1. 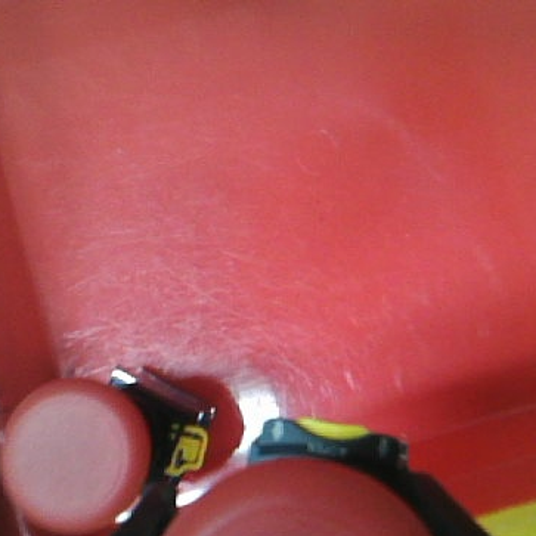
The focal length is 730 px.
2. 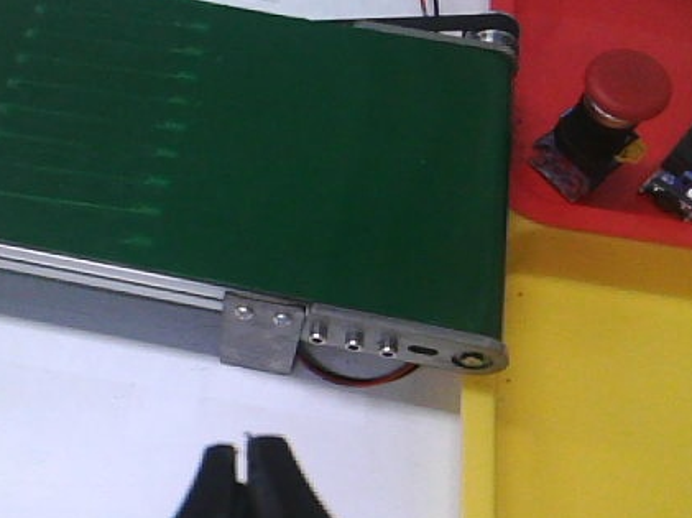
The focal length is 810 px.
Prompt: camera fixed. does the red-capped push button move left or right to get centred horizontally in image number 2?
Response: left

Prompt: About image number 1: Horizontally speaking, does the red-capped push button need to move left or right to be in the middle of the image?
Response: right

